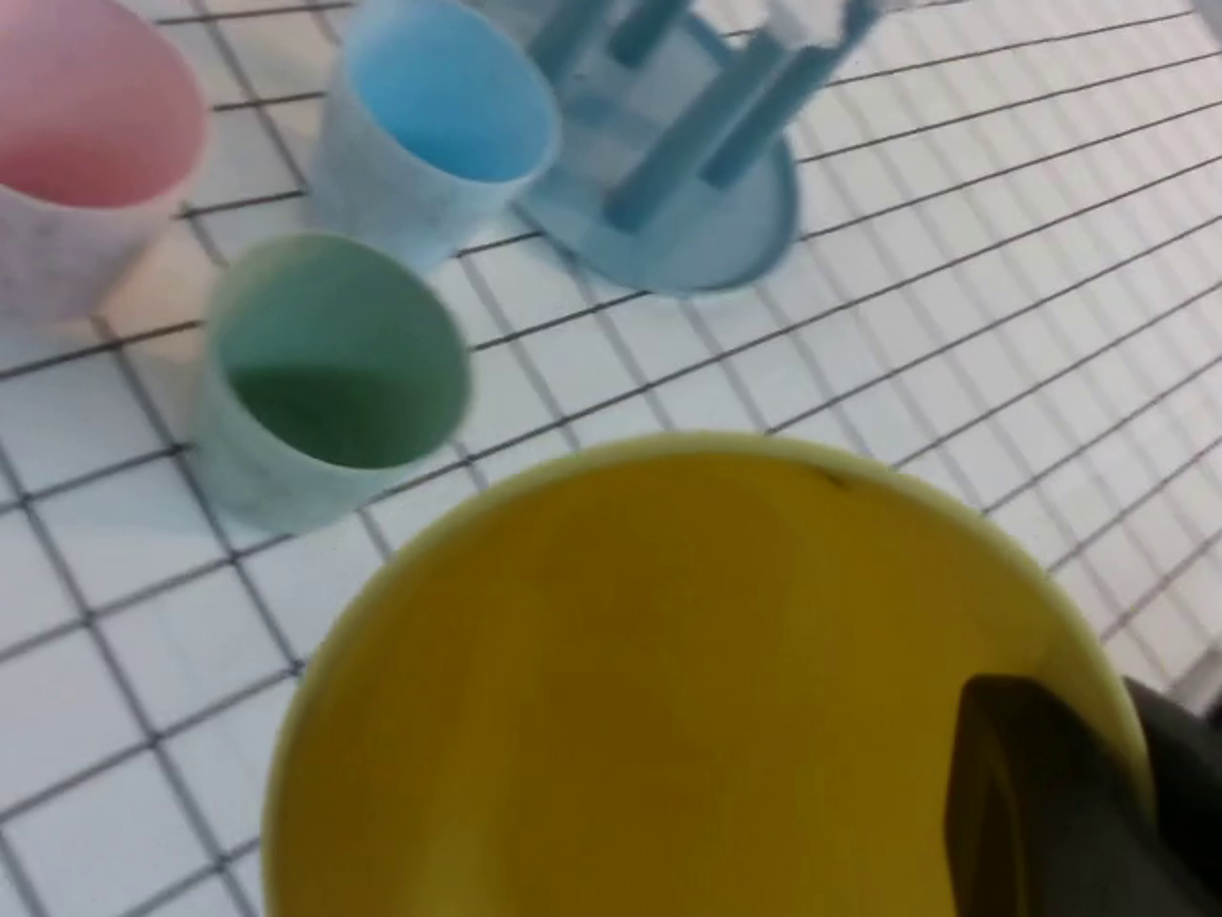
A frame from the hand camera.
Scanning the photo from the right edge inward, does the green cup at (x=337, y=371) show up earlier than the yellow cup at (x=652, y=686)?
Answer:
No
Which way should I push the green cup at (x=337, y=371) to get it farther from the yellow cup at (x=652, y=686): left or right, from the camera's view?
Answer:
Left
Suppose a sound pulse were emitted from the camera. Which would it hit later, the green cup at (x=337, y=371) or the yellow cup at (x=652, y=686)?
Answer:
The green cup
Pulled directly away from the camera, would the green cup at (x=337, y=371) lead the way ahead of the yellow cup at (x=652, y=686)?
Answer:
Yes
